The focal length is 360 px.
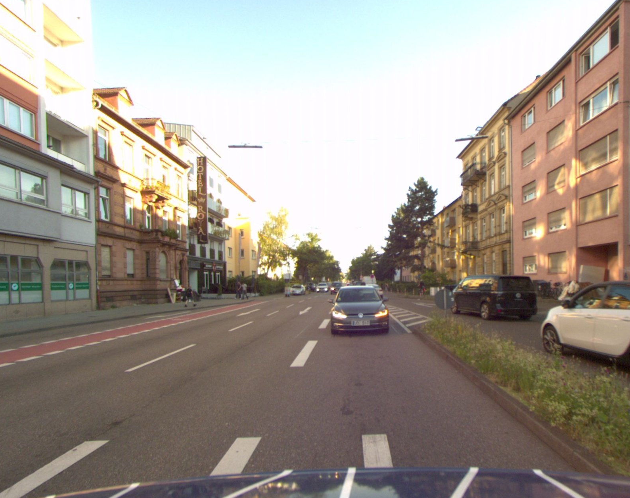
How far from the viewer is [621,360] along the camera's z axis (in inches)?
194

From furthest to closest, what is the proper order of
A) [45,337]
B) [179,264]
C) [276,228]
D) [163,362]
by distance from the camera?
[276,228]
[179,264]
[45,337]
[163,362]

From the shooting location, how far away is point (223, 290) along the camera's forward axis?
3925 cm

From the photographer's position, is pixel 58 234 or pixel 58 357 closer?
pixel 58 357

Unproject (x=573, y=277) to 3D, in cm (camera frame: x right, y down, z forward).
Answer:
(1647, 180, 2124)

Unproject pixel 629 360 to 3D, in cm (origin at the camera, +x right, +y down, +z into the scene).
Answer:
(472, 166, 479)

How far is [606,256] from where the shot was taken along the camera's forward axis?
66.0 ft

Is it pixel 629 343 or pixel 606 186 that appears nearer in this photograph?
pixel 629 343

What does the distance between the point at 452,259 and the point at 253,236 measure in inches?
1119

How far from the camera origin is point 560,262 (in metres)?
22.9

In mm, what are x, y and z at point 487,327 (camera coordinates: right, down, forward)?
(6250, 2816, 12233)

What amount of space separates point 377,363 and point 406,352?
53.4 inches

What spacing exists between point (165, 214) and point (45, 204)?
45.2 ft

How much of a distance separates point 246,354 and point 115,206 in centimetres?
2176

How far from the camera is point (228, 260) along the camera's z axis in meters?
48.8

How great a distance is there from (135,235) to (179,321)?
12576mm

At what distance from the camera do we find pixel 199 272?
1545 inches

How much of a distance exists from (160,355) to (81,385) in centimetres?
260

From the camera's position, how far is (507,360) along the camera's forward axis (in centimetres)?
561

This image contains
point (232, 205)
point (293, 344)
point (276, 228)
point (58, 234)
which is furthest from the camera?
point (276, 228)

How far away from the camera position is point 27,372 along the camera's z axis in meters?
8.14

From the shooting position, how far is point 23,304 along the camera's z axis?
1881cm

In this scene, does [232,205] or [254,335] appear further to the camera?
[232,205]
